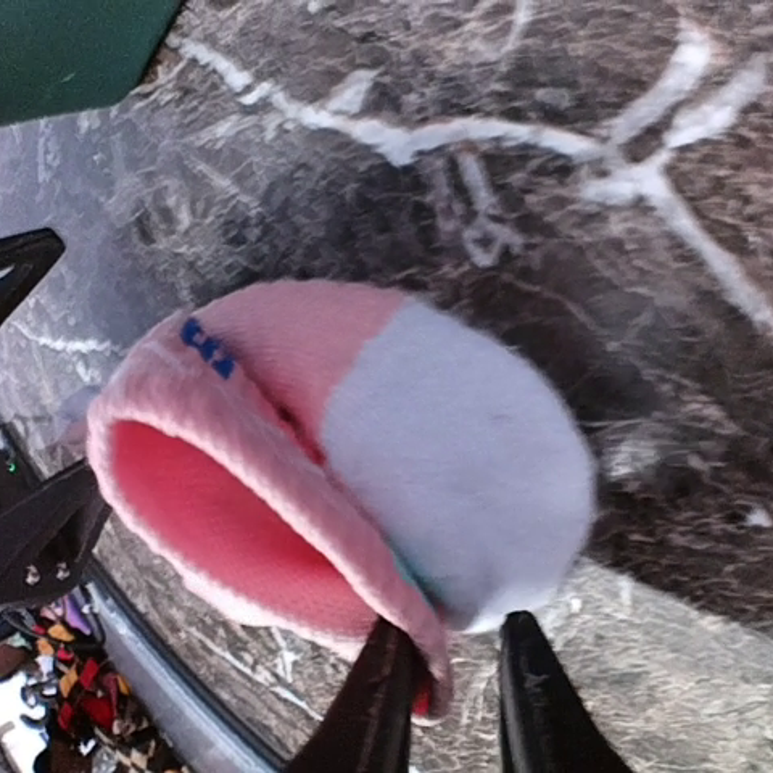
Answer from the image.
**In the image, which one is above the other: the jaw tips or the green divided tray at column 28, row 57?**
The green divided tray at column 28, row 57

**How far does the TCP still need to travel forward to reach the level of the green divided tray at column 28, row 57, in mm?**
57 millimeters

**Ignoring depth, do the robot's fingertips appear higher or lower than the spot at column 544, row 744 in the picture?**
Higher

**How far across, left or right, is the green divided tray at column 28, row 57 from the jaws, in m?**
Left: 0.107 meters

